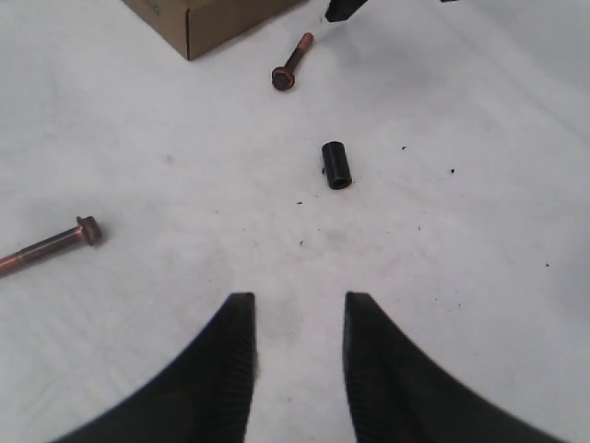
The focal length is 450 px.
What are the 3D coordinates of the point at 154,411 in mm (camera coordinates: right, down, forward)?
(-21, 31, 67)

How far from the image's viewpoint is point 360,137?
0.376m

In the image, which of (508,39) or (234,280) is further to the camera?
(508,39)

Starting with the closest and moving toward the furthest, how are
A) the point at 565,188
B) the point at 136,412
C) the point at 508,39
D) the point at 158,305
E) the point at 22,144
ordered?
the point at 136,412
the point at 158,305
the point at 22,144
the point at 565,188
the point at 508,39

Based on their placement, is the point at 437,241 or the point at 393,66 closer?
the point at 437,241

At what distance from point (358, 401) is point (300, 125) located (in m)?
0.290

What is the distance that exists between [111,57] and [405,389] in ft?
1.205

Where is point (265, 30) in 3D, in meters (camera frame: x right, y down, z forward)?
(-0.027, -0.155, 0.414)

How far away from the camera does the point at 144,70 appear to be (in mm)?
367

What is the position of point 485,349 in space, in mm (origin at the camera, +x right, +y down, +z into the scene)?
(127, 99, 308)

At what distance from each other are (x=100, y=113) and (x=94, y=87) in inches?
1.03

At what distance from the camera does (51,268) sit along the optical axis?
282mm

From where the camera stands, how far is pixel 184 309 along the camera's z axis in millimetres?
284

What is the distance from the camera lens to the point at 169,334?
0.905 feet

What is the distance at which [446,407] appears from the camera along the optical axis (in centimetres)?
6.8

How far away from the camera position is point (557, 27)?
1.626 ft

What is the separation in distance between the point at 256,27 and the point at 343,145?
0.149 meters

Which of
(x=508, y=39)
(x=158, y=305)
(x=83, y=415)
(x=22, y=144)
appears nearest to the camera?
(x=83, y=415)

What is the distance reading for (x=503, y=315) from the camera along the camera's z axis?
32.2 centimetres

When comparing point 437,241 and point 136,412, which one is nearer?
point 136,412

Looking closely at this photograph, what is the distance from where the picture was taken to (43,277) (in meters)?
0.279

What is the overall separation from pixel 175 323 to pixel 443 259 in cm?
19.3

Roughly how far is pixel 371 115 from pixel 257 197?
129 millimetres
